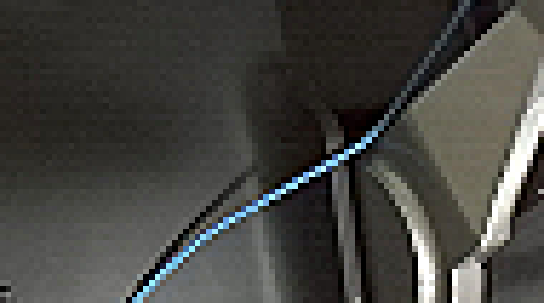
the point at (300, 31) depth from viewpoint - 349 millimeters
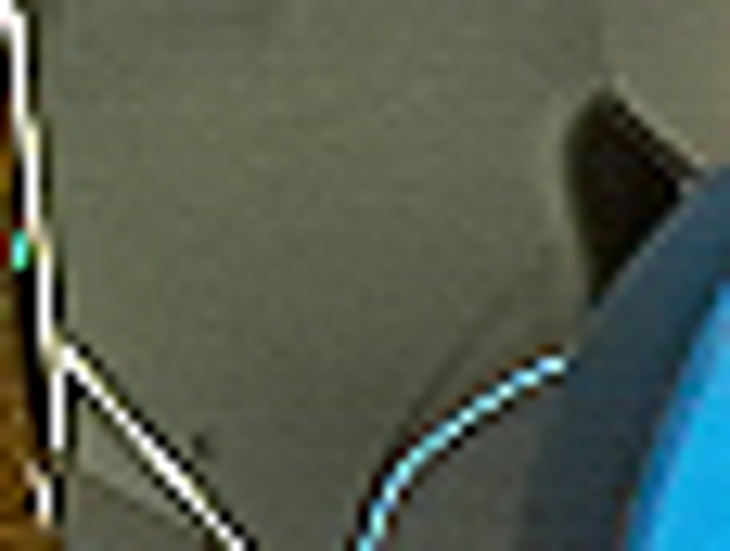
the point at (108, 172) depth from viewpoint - 410 millimeters
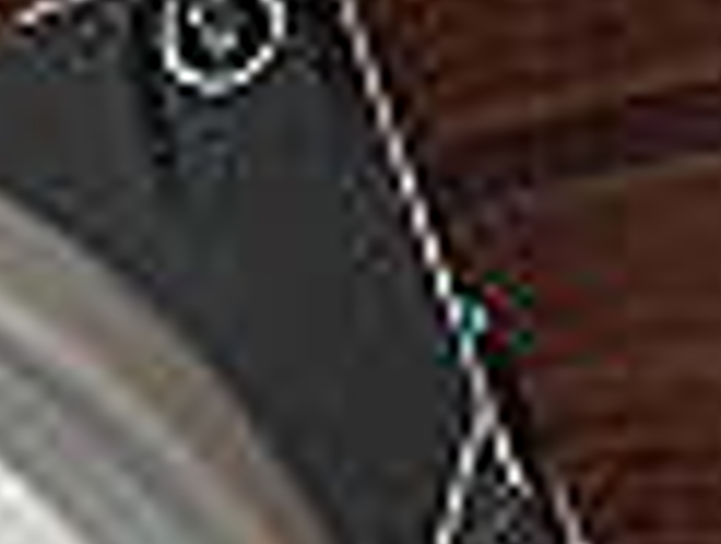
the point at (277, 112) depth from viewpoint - 512 millimeters
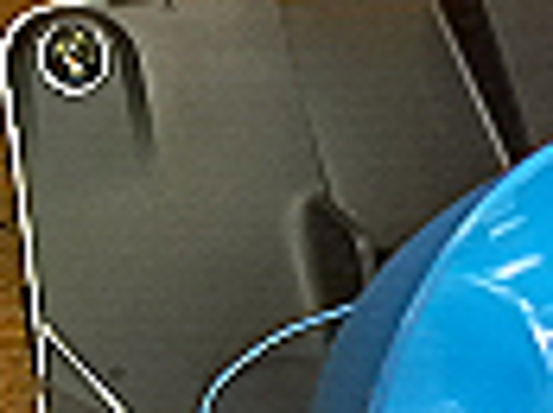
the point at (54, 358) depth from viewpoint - 371 millimeters
